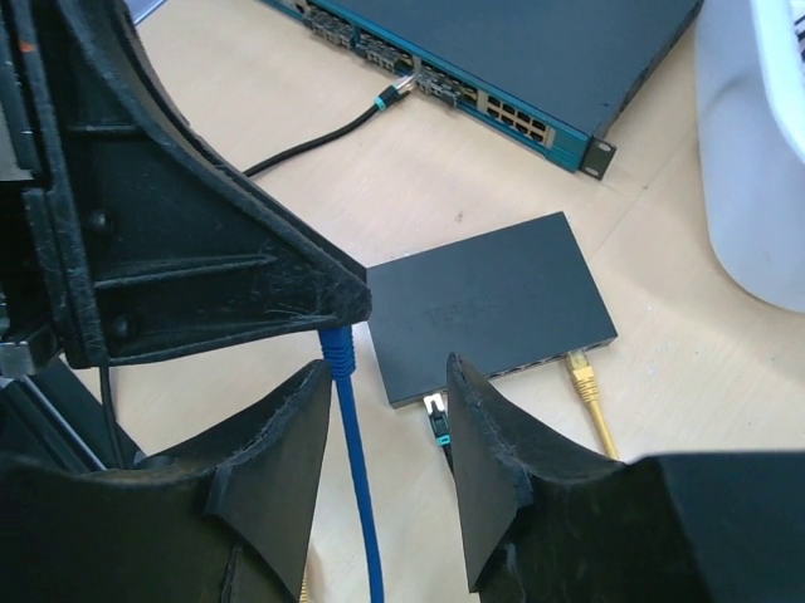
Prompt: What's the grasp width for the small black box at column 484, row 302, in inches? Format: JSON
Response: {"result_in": 3.8}

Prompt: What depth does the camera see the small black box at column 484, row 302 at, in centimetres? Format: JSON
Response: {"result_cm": 34.0}

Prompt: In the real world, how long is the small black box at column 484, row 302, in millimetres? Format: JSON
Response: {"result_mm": 155}

